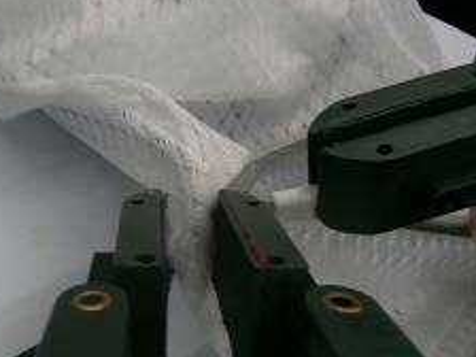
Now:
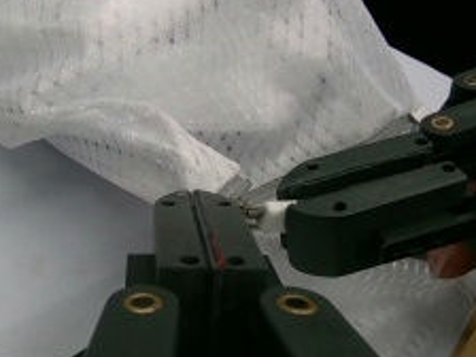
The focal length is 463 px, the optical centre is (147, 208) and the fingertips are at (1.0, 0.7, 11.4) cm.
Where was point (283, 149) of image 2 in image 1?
[296, 115]
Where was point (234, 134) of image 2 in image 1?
[244, 102]
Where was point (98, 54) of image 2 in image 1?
[97, 17]
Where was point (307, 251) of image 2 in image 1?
[342, 206]
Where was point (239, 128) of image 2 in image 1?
[248, 95]
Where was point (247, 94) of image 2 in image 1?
[259, 58]
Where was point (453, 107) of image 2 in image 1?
out of view
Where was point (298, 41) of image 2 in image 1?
out of view
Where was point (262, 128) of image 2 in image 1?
[274, 94]
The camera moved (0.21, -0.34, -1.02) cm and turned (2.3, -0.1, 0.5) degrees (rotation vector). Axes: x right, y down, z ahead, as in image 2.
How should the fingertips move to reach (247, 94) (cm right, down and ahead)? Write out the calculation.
Same point in image 1: (259, 58)
Lens distortion: small
With the camera's turn undone = (259, 58) rotated by (-2.3, 0.1, -0.5) degrees = (257, 77)
Parallax in y = 77 − 94 = -17 px
Pixels from centre = 77 − 208 = -131 px
Depth = (focal length × move down − pixels from centre × move ahead) ÷ parallax = (463 × (-0.34) − (-131) × (-1.02)) ÷ (-17) = (-157.42 − 133.62) ÷ (-17) = -291.04 ÷ (-17) = 17.1 cm
Right of the camera = (x − centre x) × depth ÷ focal length = (247 − 147) × 17.1 ÷ 463 = 3.7 cm
Down from the camera = (y − centre y) × depth ÷ focal length = (94 − 208) × 17.1 ÷ 463 = -4.2 cm
Offset = (right, down, depth) − fingertips = (3.7, -4.2, 17.1) − (1.0, 0.7, 11.4) = (2.7, -4.9, 5.7) cm
Would closing now pinch that exact spot? no
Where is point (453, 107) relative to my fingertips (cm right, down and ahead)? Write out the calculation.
Same point in image 1: out of view, so can't triangulate
Estimated depth ≈ 14.1 cm
Right of the camera = (x − centre x) × depth ÷ focal length = (453 − 147) × 14.1 ÷ 463 = 9.3 cm
Down from the camera = (y − centre y) × depth ÷ focal length = (107 − 208) × 14.1 ÷ 463 = -3.1 cm
Offset = (right, down, depth) − fingertips = (9.3, -3.1, 14.1) − (1.0, 0.7, 11.4) = (8.3, -3.8, 2.7) cm
Would closing now pinch that exact spot? no
